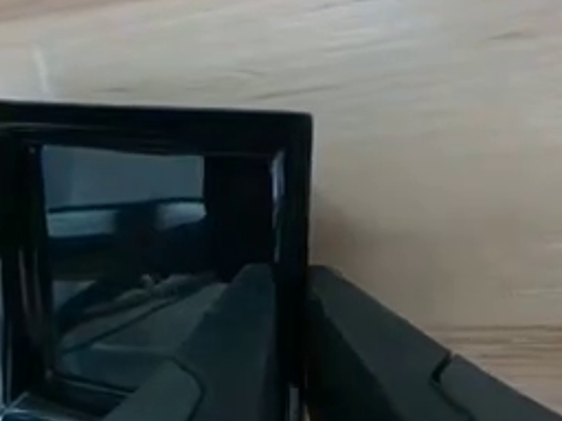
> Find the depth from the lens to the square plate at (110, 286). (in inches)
4.7 inches.
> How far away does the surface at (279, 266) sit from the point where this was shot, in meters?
0.105 meters.
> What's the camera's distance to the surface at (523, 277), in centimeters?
10.4 centimeters.
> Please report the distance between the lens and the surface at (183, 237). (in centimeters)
11.5 centimeters.
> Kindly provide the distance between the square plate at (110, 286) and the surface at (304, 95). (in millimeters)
46 millimeters.
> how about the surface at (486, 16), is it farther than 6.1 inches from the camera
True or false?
False.
